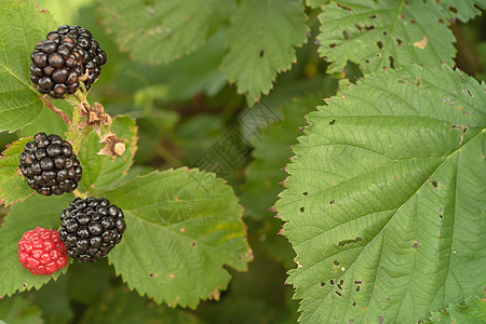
### For this image, determine the depth of the berry cluster at (61, 161). (in centimeters) Roughly is fine.
22 cm

### For this image, determine the depth of pixel (378, 144). (in centimeters) Roughly is fine.
24 cm

### For this image, determine the depth of the ripe black blackberry at (66, 62). (in centimeters) Roughly is fine.
21 cm

### For this image, determine the depth of the green leaf at (179, 235). (in centimeters) Roughly is fine.
26 cm

